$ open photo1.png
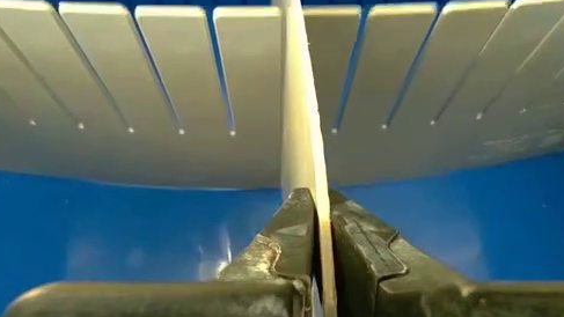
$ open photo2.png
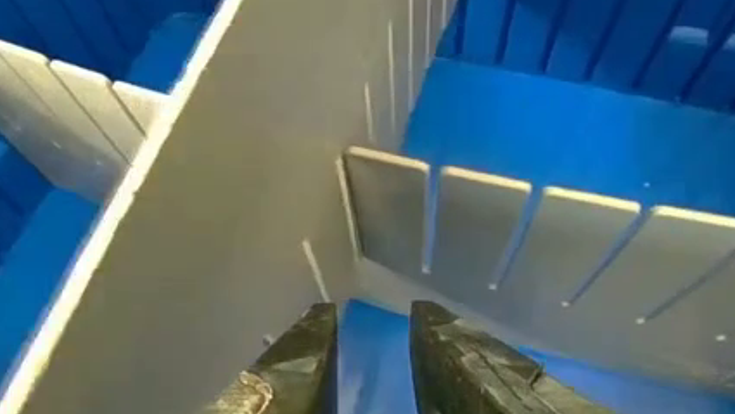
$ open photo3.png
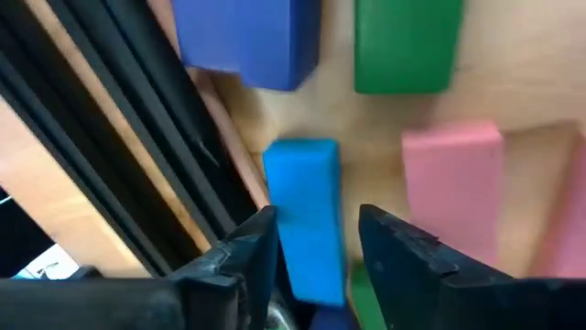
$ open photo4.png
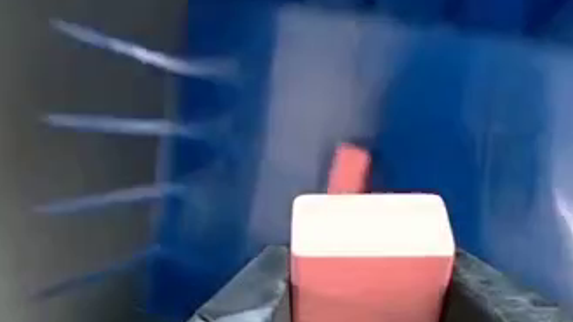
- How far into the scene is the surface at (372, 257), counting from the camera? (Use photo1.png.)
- Around 2.6 in.
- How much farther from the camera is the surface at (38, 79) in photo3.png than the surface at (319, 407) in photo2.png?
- 2.0 in.
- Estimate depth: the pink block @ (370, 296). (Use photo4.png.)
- Around 3.3 in.
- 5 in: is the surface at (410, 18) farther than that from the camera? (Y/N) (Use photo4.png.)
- Y.
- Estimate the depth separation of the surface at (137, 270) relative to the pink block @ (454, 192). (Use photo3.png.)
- Around 4.3 in.
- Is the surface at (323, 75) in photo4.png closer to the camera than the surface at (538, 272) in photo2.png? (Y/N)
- N.
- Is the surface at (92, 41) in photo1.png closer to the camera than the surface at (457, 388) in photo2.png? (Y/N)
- N.
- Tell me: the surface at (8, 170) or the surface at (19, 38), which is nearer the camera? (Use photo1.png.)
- The surface at (19, 38).
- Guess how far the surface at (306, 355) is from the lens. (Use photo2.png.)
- Around 3.1 in.
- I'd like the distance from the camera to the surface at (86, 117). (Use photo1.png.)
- Around 8.0 in.
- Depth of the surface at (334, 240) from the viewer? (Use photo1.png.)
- Around 3.4 in.
